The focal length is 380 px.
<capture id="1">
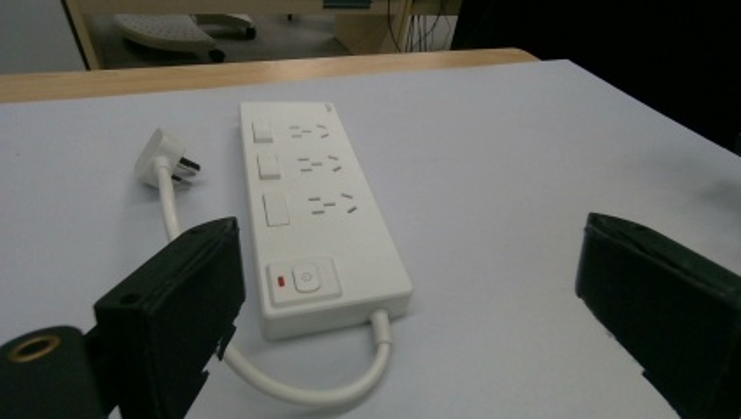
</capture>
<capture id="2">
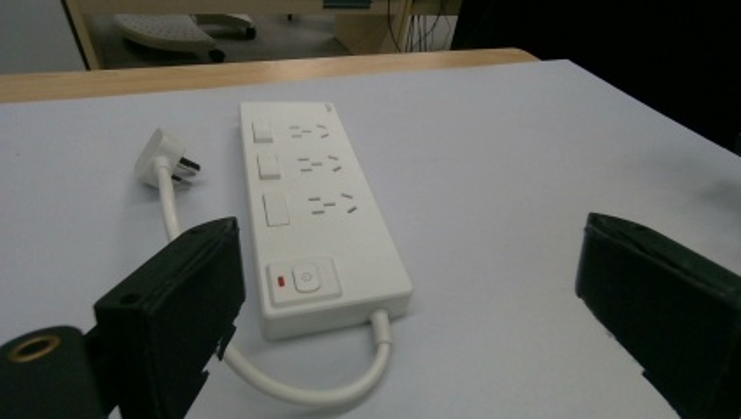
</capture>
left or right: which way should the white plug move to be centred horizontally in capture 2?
right
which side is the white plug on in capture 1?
left
